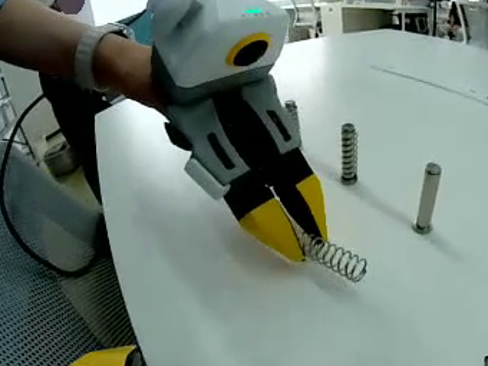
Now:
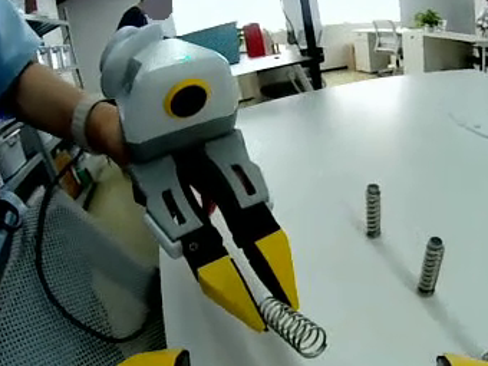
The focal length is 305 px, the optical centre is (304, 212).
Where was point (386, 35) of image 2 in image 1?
[305, 10]
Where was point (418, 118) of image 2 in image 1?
[337, 66]
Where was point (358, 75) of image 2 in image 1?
hidden
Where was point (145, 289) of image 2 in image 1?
[91, 233]
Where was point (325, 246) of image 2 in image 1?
hidden
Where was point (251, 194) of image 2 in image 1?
moved
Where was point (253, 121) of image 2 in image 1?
hidden
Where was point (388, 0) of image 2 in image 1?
out of view
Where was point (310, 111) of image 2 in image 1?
hidden
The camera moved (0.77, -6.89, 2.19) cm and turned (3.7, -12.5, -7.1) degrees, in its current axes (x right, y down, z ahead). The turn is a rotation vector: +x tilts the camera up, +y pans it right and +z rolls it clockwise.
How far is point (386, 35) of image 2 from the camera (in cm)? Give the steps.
In image 1: (305, 10)
Lens distortion: too large to triangulate
Depth by eye ≈ 389.1 cm
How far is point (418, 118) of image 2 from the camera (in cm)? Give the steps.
In image 1: (337, 66)
Lens distortion: too large to triangulate
Depth by eye ≈ 58.4 cm
